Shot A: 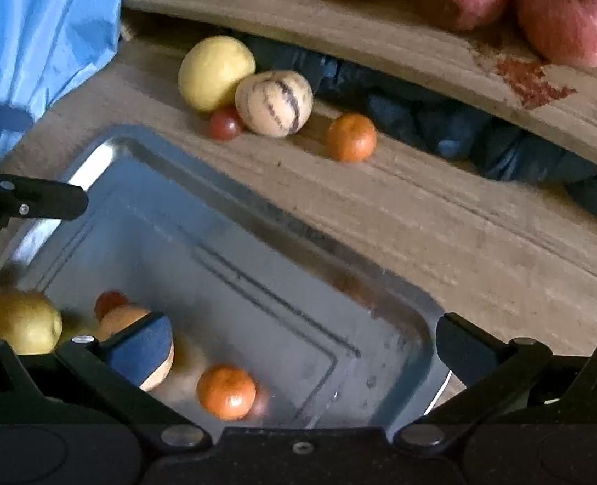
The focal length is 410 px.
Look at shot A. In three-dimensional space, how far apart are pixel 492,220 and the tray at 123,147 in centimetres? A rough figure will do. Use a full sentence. Measured in 3D, the distance from pixel 492,220 to the tray at 123,147 is 27 centimetres.
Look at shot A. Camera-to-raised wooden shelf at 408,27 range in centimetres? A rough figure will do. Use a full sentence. The estimated depth of the raised wooden shelf at 408,27 from the camera is 22 centimetres.
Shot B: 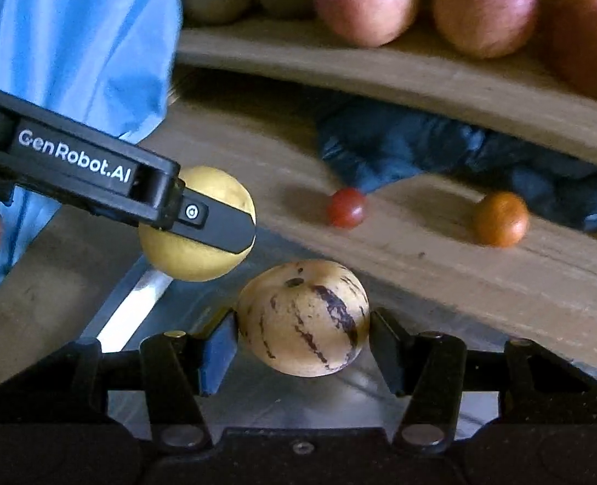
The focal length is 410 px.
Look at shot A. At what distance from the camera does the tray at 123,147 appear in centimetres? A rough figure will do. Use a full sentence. The estimated depth of the tray at 123,147 from the camera is 30 centimetres.
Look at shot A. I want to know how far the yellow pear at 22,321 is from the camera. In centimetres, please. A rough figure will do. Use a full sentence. The yellow pear at 22,321 appears at a camera distance of 21 centimetres.
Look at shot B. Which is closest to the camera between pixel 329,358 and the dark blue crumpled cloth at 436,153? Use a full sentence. Checking pixel 329,358 against the dark blue crumpled cloth at 436,153, the one with less depth is pixel 329,358.
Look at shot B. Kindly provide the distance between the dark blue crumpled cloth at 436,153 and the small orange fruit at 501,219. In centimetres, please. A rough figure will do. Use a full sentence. The dark blue crumpled cloth at 436,153 and the small orange fruit at 501,219 are 6 centimetres apart.
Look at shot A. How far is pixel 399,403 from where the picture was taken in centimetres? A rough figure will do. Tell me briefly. Pixel 399,403 has a depth from the camera of 19 centimetres.
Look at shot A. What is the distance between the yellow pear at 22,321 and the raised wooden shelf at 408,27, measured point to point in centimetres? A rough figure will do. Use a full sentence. A straight line from the yellow pear at 22,321 to the raised wooden shelf at 408,27 would be 30 centimetres long.
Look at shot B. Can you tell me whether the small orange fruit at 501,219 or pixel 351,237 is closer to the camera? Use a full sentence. Of the small orange fruit at 501,219 and pixel 351,237, the one in front from the camera's view is the small orange fruit at 501,219.
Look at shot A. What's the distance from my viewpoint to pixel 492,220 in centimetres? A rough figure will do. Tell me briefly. Measured from the camera, pixel 492,220 is 23 centimetres away.
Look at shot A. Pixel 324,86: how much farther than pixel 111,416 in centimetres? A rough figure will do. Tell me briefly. The extra depth of pixel 324,86 over pixel 111,416 is 20 centimetres.
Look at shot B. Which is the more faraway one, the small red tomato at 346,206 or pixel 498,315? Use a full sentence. Of the two, the small red tomato at 346,206 and pixel 498,315, the farther is the small red tomato at 346,206.
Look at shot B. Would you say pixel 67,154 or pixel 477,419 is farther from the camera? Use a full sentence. Between pixel 67,154 and pixel 477,419, the object deeper in the scene is pixel 477,419.
